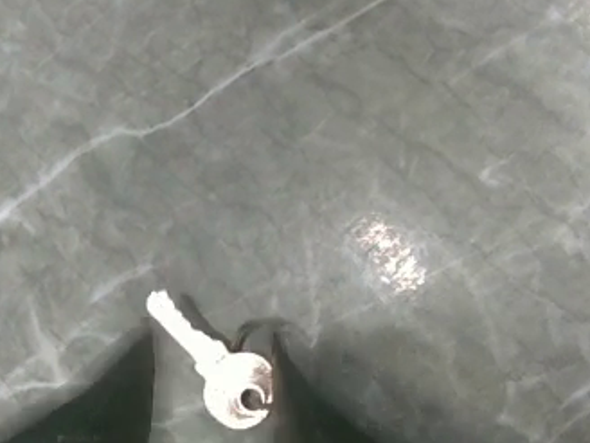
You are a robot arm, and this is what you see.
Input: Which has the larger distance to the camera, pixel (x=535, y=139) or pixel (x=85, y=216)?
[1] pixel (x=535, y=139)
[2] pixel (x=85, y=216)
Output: [2]
